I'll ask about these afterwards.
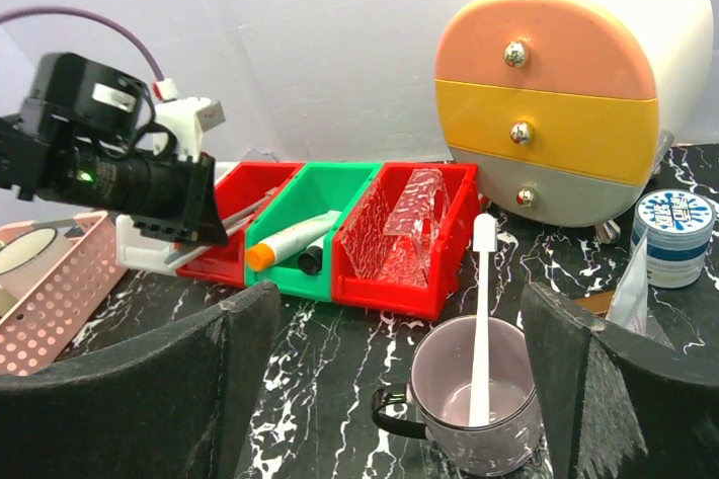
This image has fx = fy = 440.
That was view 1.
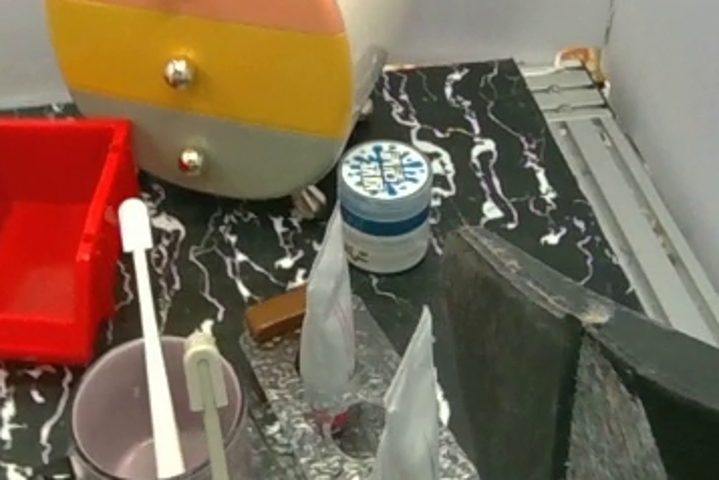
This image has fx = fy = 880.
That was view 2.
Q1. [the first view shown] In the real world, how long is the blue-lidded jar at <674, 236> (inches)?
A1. It's 3.6 inches long.

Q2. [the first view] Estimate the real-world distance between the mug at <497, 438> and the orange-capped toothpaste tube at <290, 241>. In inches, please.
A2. approx 13.2 inches

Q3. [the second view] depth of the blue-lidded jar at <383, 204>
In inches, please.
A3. Maybe 22.5 inches.

